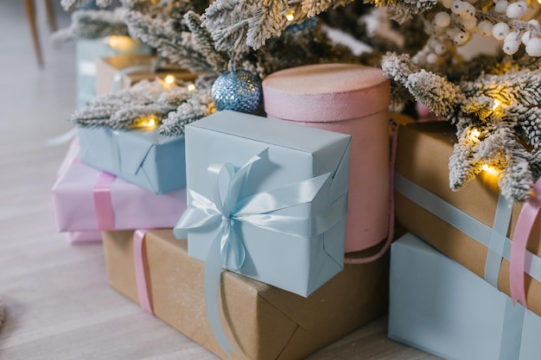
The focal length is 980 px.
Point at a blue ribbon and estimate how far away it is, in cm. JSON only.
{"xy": [251, 215], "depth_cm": 129.0}
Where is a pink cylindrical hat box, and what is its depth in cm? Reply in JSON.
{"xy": [346, 116], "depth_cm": 132.8}
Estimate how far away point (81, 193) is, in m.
1.486
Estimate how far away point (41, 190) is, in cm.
195.5
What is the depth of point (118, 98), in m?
1.519
